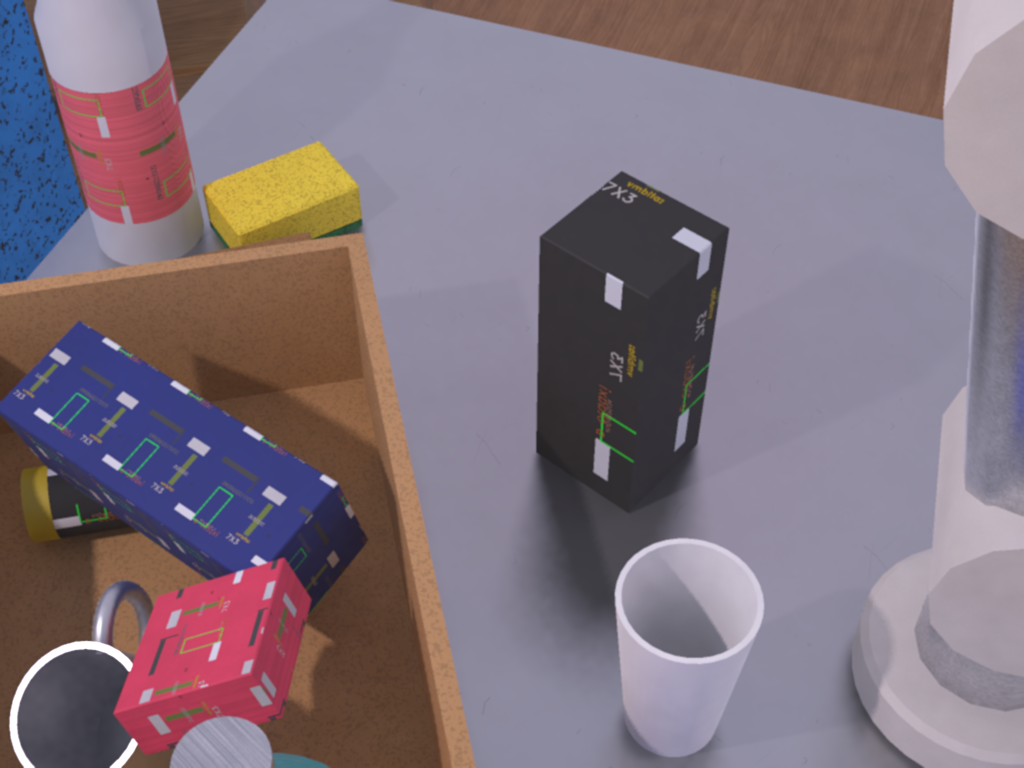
> What distance separates the cup at [685, 621] from the box at [180, 466]? A rough figure will do.
277 mm
> From the camera's point of view, is the box at [180, 466] or the spot at [627, 536] farther away?
the spot at [627, 536]
> Which has more distance from the camera: the spot at [595, 477] or the spot at [652, 577]?
the spot at [595, 477]
> Does the cup at [685, 621] sit beyond the 2000 mm mark from the camera? Write 1 for yes and 0 for no.
0
> Estimate the real-world distance between the spot at [337, 259] and the spot at [627, 536]. A rough figure will do.
240 mm
